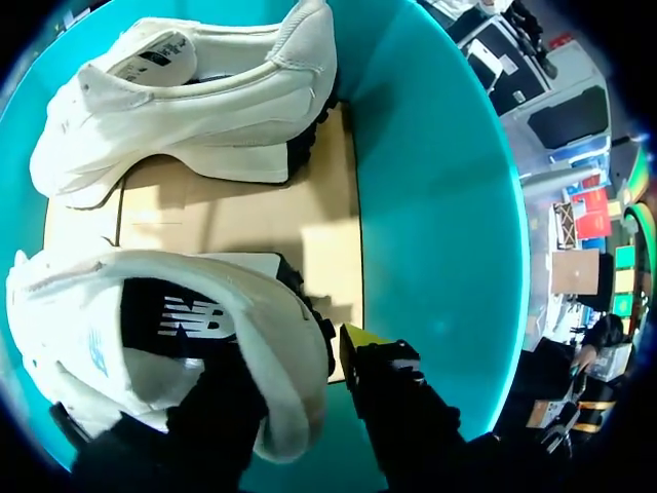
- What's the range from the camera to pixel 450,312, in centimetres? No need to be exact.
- 9 centimetres
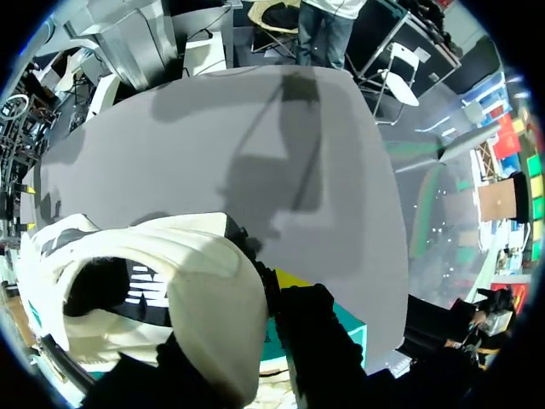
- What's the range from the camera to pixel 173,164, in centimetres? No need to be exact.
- 35 centimetres
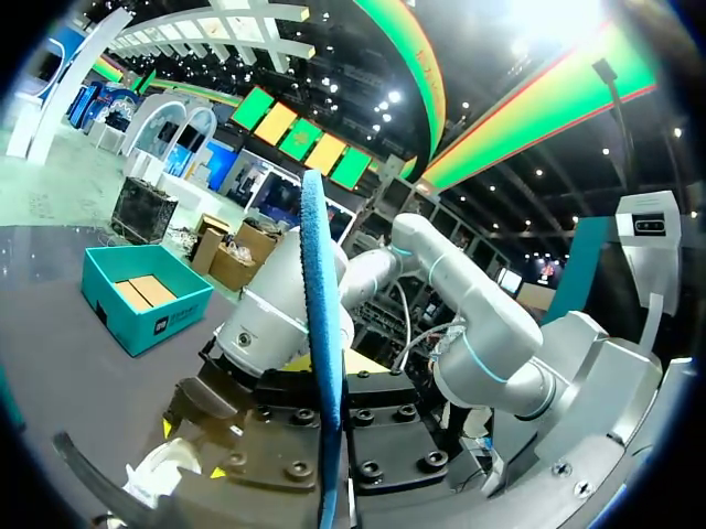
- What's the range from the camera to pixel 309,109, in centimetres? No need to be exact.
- 672 centimetres
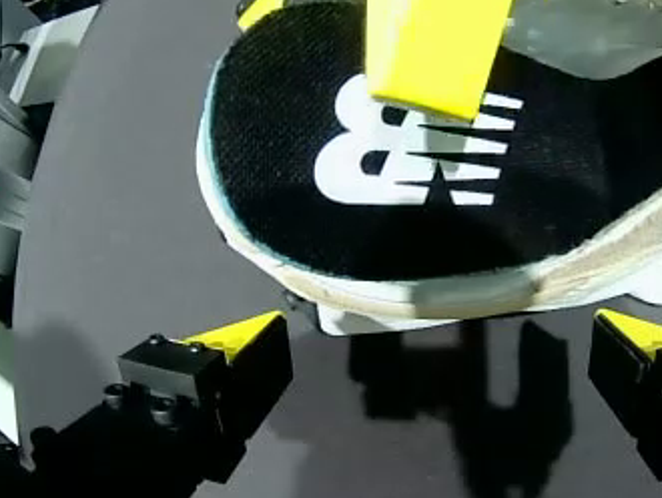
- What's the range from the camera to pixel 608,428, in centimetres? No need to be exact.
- 15 centimetres
